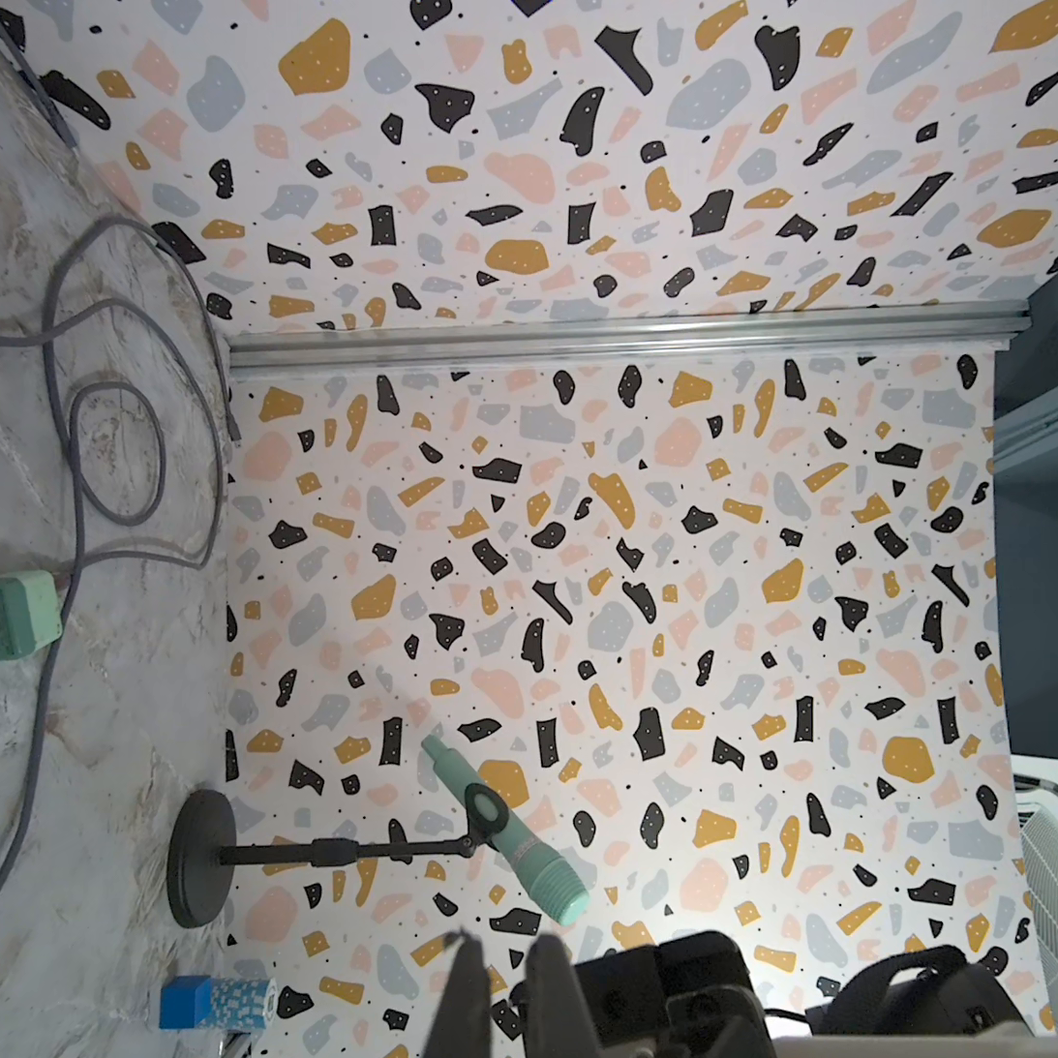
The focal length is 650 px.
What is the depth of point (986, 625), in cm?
83.1
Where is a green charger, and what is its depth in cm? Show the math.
Pixel: (14, 614)
Opposite edges: (5, 574), (16, 660)
Size in the image = √((16 − 5)² + (660 − 574)²) = 87 px
True size ≈ 4.5 cm
Depth = focal length × true size / size in the image = 650 × 4.5 / 87 = 33.6 cm
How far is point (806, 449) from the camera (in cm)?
81.4
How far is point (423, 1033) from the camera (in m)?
0.751
